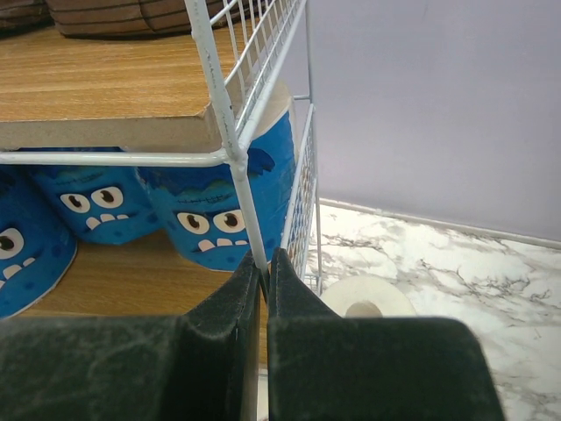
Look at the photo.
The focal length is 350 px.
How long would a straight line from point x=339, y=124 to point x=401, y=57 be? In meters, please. 0.137
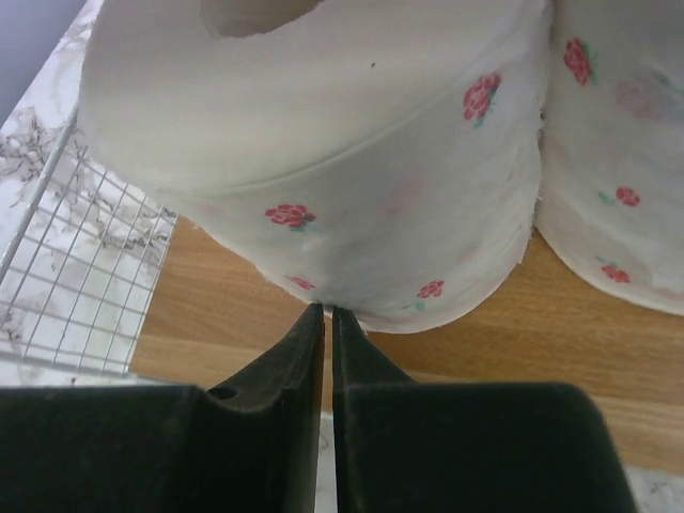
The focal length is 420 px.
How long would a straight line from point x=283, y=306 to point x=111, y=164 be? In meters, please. 0.120
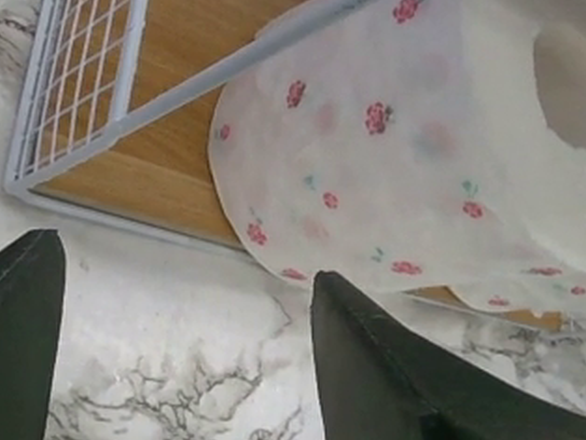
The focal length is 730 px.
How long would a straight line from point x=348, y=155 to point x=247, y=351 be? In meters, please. 0.105
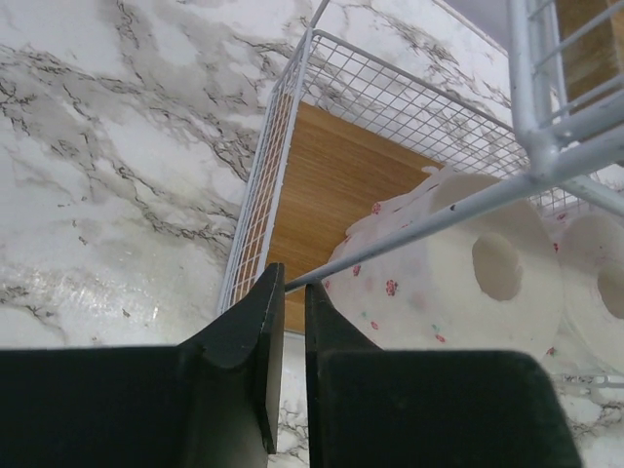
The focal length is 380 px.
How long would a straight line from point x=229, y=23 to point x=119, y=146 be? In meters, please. 0.154
